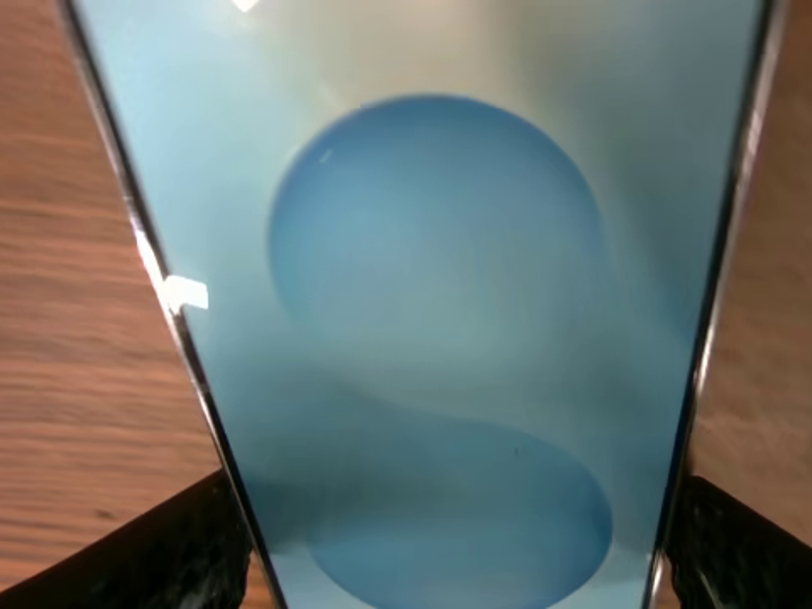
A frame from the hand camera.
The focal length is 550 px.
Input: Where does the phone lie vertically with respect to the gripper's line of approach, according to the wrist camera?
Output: up by 5.6 centimetres
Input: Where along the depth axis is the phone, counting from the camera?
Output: 7.2 centimetres
